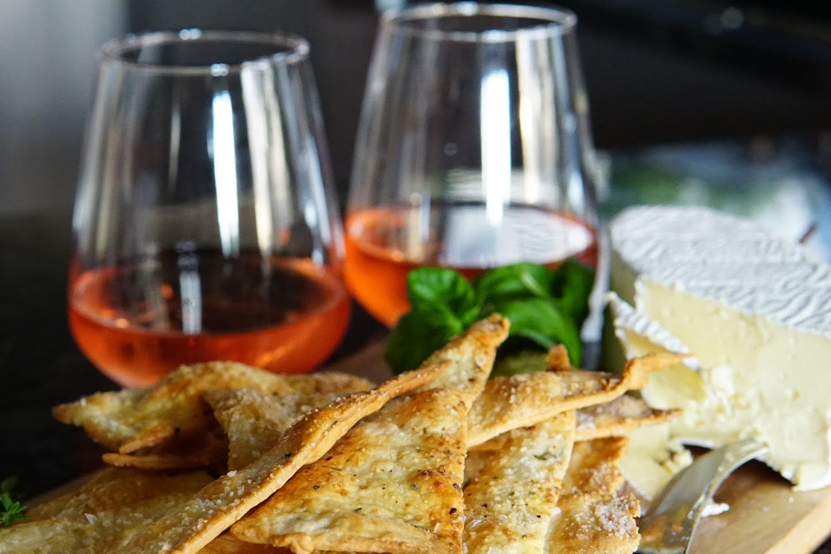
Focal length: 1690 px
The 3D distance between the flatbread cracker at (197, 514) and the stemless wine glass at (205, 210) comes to 0.15 meters.
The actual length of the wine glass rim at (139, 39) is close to 0.07 meters.
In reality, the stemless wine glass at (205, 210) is 0.08 meters wide.
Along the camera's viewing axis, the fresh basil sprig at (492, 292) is 0.56 meters out.
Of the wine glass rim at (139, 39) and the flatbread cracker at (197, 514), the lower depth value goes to the flatbread cracker.
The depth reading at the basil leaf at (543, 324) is 0.55 meters.
